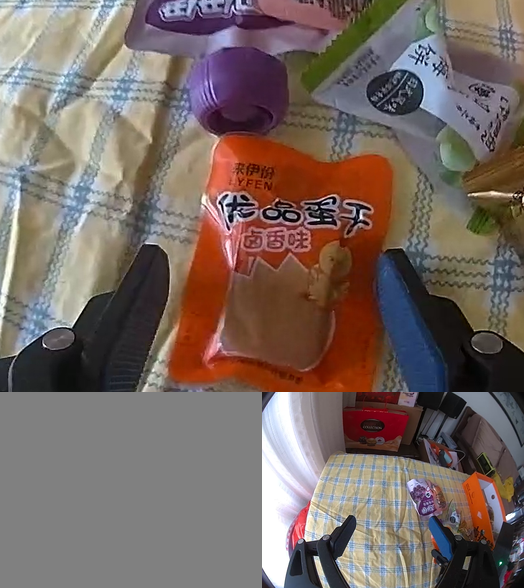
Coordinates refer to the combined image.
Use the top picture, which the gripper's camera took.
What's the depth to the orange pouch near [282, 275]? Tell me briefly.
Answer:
Roughly 4.6 in from the viewpoint.
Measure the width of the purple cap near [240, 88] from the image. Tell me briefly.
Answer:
1.2 in or so.
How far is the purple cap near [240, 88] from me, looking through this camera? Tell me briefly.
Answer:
Depth: 5.1 in.
